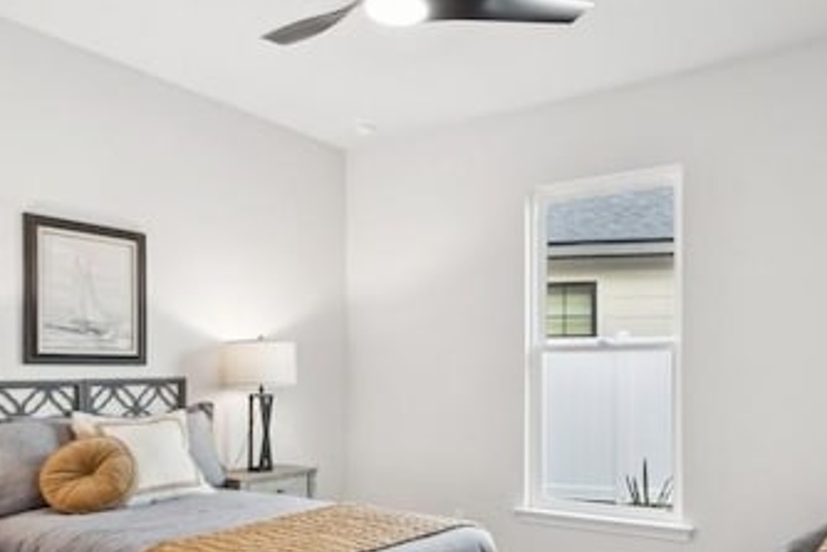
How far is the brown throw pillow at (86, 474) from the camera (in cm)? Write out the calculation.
Edges: (38, 475), (136, 475)
Physical size ≈ 37.5 cm
Size in pixels = 136 − 38 = 98 px
Focal length ≈ 720 px
Distance from the camera = focal length × physical size / size in pixels = 720 × 37.5 / 98 = 275.5 cm
